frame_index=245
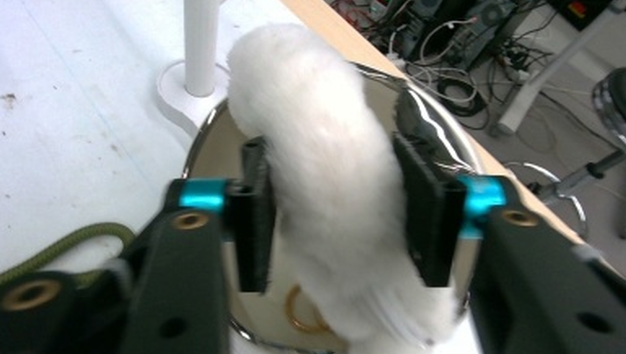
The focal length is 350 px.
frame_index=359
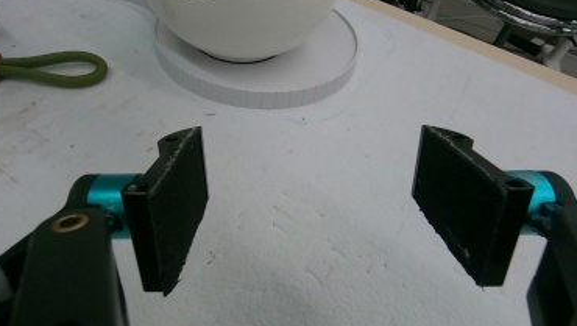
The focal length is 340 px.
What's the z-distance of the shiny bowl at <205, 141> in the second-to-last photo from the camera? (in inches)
5.9

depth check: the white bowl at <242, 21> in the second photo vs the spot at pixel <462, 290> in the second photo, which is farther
white bowl at <242, 21> in the second photo

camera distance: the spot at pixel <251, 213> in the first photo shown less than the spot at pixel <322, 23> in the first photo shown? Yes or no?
yes

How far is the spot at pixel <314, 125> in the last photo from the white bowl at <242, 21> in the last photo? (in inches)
3.2

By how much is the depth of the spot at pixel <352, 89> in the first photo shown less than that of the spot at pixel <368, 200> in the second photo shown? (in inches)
3.8

